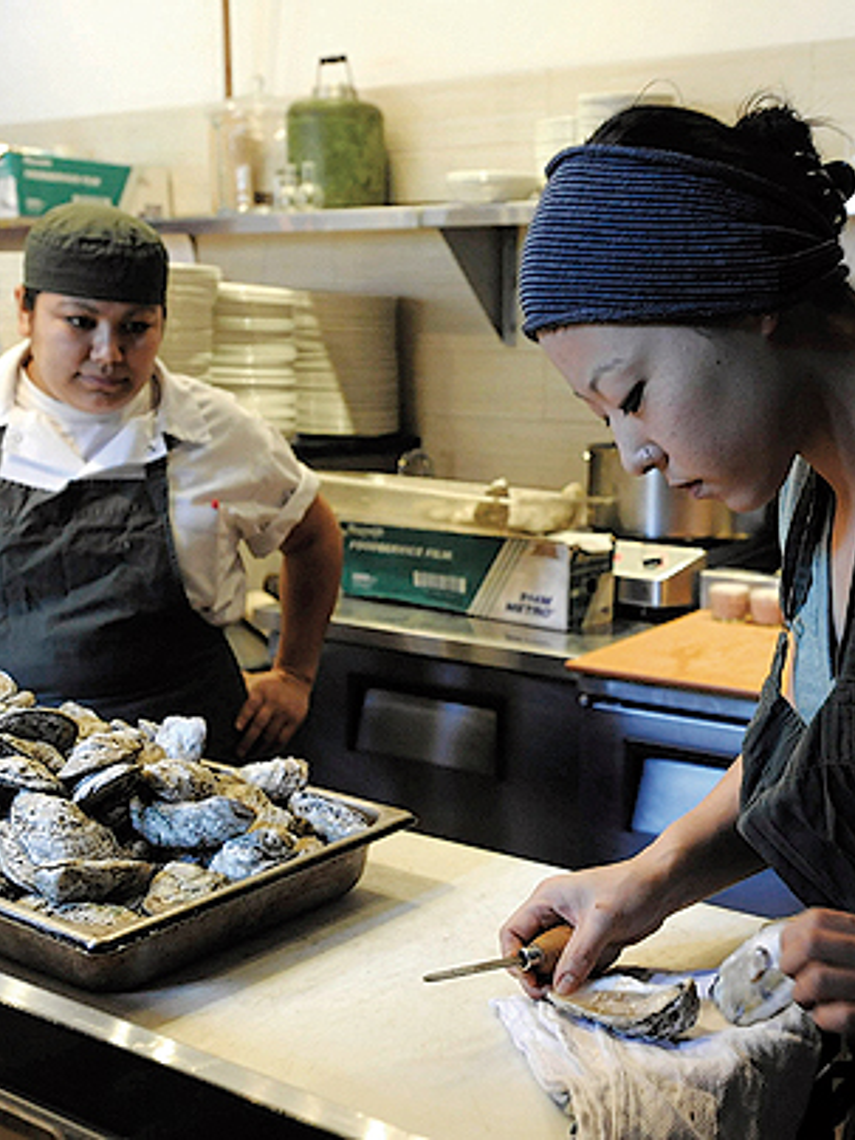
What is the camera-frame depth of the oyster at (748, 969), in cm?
115.5
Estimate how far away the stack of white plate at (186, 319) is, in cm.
342.2
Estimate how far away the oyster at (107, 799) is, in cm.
137.3
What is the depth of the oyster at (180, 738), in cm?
154.0
